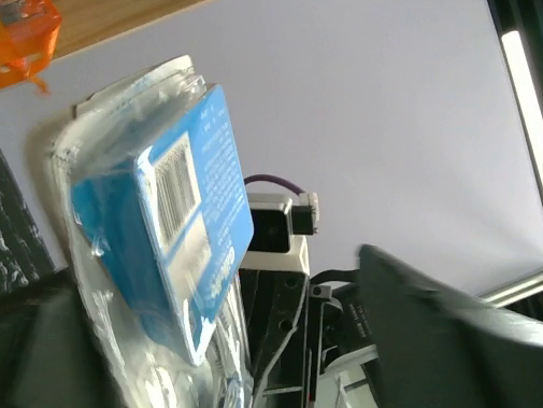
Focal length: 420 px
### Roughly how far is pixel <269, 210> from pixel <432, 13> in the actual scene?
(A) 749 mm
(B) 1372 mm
A

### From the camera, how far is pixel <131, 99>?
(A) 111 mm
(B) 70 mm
A

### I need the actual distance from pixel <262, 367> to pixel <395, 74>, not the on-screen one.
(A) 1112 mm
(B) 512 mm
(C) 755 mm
C

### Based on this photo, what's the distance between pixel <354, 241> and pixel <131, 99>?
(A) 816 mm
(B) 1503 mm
A

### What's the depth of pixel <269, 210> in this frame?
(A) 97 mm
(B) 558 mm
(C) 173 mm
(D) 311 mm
D

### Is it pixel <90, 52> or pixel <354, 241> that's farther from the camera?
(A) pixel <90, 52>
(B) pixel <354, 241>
B

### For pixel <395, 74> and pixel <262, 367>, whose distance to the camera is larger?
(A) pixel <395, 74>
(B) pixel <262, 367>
A

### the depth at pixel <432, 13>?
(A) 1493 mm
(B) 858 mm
B

